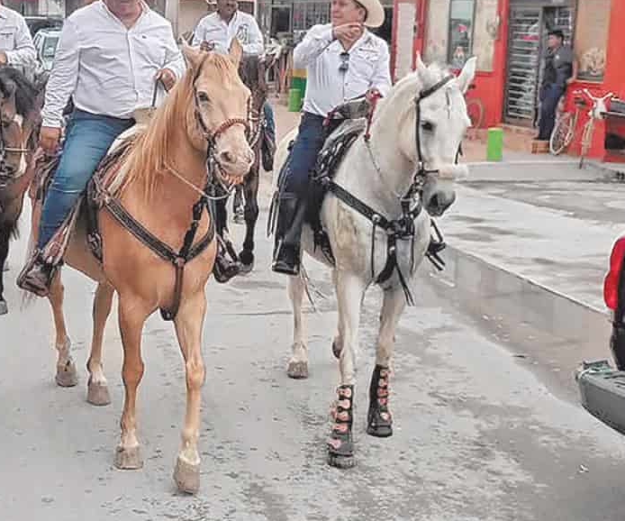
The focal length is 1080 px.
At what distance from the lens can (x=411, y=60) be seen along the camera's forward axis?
22.6 m

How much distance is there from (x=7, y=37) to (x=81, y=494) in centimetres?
614

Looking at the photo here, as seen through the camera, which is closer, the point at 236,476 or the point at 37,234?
the point at 236,476

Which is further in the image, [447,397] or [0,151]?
[0,151]

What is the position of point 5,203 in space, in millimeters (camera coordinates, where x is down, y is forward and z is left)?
(-449, 8383, 2413)

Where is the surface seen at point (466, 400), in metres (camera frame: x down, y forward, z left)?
(0.85, 6.65, -0.94)

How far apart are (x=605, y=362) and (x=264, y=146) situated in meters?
6.90

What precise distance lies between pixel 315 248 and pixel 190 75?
1935 millimetres

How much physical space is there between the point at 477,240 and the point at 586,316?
3.00 metres

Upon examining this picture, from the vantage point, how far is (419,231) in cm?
594

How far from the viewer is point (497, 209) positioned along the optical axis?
1359 centimetres

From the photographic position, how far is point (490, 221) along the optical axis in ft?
41.9

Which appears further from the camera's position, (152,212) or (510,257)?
(510,257)

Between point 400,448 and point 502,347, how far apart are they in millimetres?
2258

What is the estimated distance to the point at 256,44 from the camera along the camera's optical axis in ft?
40.2

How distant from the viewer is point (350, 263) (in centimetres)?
578

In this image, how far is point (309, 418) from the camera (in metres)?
6.20

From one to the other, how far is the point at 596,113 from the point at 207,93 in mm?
12842

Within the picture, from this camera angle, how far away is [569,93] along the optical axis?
1748 cm

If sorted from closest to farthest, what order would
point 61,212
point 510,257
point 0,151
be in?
point 61,212 < point 0,151 < point 510,257

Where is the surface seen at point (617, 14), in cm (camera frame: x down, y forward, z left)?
(-374, 1651, -464)

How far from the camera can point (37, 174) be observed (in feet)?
22.4

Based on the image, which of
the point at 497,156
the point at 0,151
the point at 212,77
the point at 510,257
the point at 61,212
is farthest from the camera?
the point at 497,156
